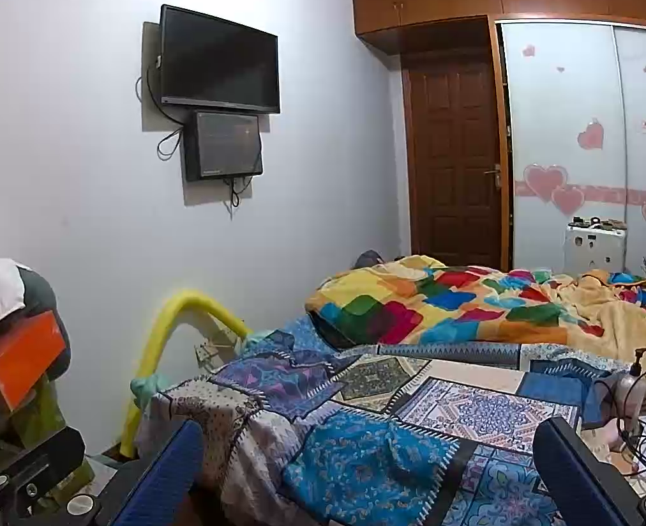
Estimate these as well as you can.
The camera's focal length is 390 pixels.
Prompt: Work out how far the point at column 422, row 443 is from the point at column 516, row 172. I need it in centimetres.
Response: Around 211.3 centimetres.

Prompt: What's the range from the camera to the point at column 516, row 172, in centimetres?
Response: 219.2 centimetres.

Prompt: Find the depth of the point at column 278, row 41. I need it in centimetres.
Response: Approximately 187.0 centimetres.

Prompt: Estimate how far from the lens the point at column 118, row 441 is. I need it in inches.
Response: That's 46.8 inches.

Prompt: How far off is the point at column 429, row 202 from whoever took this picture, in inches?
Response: Somewhere near 124.9 inches.

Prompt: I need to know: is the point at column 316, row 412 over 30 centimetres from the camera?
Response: Yep

